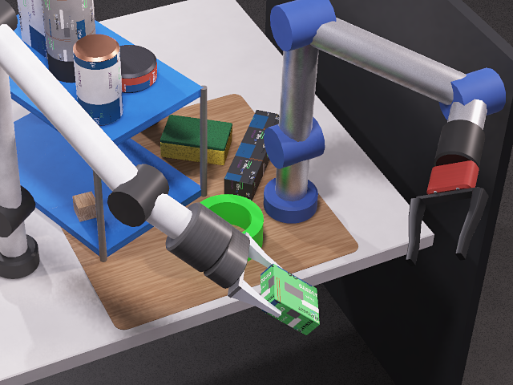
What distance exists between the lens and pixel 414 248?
165.7cm

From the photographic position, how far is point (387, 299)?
2442 millimetres

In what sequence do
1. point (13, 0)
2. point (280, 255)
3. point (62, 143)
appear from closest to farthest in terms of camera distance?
point (280, 255) → point (62, 143) → point (13, 0)

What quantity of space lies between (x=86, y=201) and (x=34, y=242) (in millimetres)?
110

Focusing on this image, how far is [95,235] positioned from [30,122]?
1.025 ft

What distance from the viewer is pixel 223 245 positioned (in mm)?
1585

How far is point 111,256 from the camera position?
1.92m

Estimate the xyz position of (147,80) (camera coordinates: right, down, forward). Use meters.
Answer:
(-0.165, -0.169, 1.867)

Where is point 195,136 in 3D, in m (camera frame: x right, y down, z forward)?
(-0.102, -0.094, 2.086)

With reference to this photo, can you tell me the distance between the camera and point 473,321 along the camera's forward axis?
7.148 ft

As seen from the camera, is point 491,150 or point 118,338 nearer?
point 118,338

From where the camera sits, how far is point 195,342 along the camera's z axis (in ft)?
8.50

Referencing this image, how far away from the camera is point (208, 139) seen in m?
2.08

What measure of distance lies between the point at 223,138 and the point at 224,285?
527 mm

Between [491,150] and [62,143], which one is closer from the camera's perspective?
[491,150]

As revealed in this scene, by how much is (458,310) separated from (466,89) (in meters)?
0.56

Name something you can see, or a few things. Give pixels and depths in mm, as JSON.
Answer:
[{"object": "box", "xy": [250, 157], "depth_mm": 2051}, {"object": "cube", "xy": [84, 206], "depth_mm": 1939}]

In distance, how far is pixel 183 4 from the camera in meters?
2.46
